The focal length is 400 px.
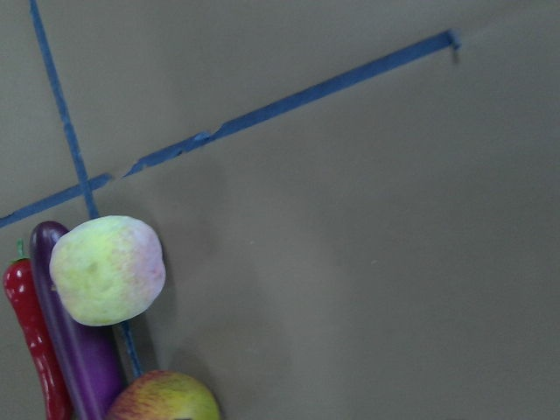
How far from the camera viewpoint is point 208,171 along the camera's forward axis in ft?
1.026

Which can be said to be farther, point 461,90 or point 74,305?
point 74,305

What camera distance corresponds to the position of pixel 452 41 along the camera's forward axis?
0.835 feet

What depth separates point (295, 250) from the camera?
11.55 inches

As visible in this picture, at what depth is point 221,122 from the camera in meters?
0.307

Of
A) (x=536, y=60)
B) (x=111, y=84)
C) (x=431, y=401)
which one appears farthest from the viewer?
(x=111, y=84)

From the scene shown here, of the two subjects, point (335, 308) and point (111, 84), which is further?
point (111, 84)

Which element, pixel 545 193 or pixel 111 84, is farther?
pixel 111 84

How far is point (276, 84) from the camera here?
0.293 metres

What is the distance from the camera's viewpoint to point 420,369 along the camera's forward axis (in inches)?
10.64

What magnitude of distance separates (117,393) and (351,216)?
0.236m

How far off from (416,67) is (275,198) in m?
0.129

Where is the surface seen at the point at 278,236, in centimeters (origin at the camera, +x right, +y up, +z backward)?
(-0.2, -2.1, -29.7)

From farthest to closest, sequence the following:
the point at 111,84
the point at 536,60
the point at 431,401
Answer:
the point at 111,84, the point at 431,401, the point at 536,60

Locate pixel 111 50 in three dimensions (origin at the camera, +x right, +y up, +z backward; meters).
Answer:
(-0.141, 0.132, -0.337)

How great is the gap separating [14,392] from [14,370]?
0.87 inches

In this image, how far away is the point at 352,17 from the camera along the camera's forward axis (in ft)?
0.898

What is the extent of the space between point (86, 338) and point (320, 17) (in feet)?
0.980

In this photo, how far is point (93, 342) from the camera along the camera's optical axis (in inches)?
12.63

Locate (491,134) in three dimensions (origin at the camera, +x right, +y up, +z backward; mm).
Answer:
(130, 46, -250)

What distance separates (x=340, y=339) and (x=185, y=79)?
0.228 m

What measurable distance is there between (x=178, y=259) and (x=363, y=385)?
16.8 cm

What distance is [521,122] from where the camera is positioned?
0.802 ft
